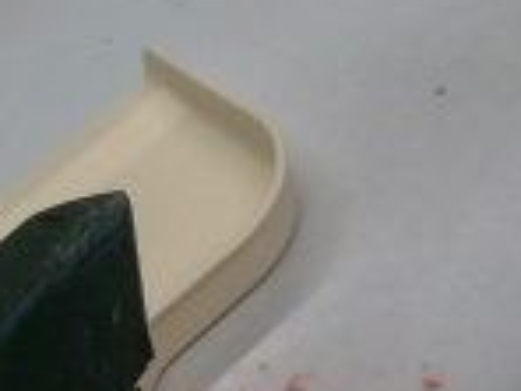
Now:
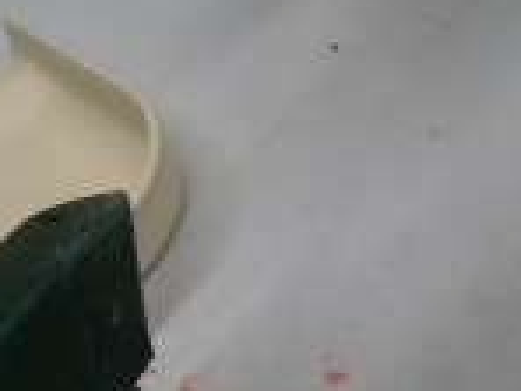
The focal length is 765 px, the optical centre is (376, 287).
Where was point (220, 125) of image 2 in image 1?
[332, 153]
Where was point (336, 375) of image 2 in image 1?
[433, 383]
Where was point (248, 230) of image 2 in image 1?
[355, 249]
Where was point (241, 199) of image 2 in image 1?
[350, 220]
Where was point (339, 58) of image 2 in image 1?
[445, 101]
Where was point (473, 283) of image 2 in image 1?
out of view
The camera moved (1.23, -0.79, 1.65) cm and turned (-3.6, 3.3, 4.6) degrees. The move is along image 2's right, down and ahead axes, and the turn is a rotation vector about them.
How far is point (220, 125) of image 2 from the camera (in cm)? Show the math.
Same point in image 1: (332, 153)
Lens distortion: small
Corrected for the turn = (332, 153) rotated by (3.6, -3.3, -4.6) degrees = (274, 108)
Disparity in x = 274 - 220 = 54 px
Pixels from centre = 274 - 376 = -102 px
Depth = (focal length · move right - pixels from centre · move ahead) / disparity = (765 · 1.23 - (-102) · 1.65) / 54 = (940.95 - (-168.3)) / 54 = 1109.25 / 54 = 20.5 cm
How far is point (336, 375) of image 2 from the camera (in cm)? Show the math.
Same point in image 1: (433, 383)
Lens distortion: small
Corrected for the turn = (433, 383) rotated by (3.6, -3.3, -4.6) degrees = (394, 331)
Disparity in x = 394 - 336 = 58 px
Pixels from centre = 394 - 376 = 18 px
Depth = (focal length · move right - pixels from centre · move ahead) / disparity = (765 · 1.23 - 18 · 1.65) / 58 = (940.95 - 29.7) / 58 = 911.25 / 58 = 15.7 cm
